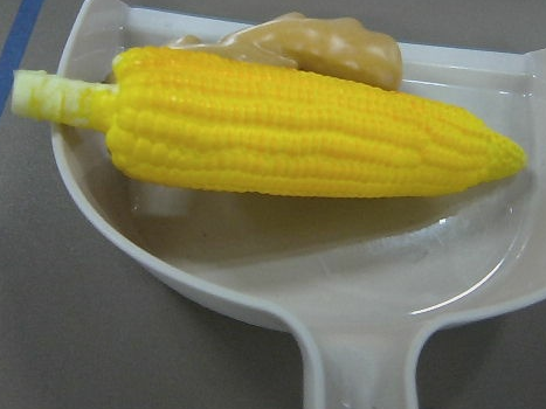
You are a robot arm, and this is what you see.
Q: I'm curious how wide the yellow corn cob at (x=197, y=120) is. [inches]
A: 1.9 inches
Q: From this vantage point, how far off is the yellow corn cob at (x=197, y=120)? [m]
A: 0.181 metres
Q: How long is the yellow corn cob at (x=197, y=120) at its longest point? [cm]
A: 20.8 centimetres
